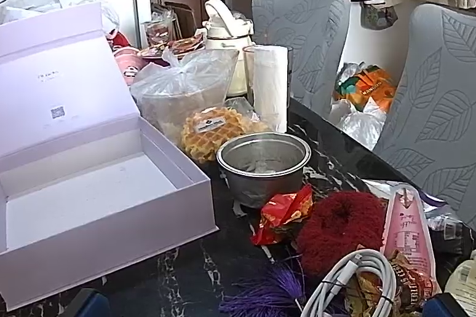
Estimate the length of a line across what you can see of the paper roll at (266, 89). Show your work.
Real size: about 5.5 cm
Edge pixels: (249, 89), (287, 89)
Apparent size = 287 - 249 = 38 px
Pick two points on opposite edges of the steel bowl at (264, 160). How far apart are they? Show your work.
Real size: about 9.7 cm
Edge pixels: (226, 182), (309, 147)
Apparent size = sqrt((309 - 226)^2 + (182 - 147)^2) = 90 px
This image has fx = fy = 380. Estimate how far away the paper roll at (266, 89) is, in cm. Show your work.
Distance from the camera = focal length * real size / apparent size = 380 * 5.5 / 38 = 55.0 cm
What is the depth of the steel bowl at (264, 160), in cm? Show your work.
Distance from the camera = focal length * real size / apparent size = 380 * 9.7 / 90 = 41.0 cm
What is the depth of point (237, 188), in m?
0.381
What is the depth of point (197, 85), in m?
0.494
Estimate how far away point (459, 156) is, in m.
0.593
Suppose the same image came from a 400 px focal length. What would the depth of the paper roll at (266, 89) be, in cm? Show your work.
Distance from the camera = focal length * real size / apparent size = 400 * 5.5 / 38 = 57.9 cm
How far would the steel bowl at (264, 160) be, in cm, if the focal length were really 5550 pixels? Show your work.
Distance from the camera = focal length * real size / apparent size = 5550 * 9.7 / 90 = 598.2 cm
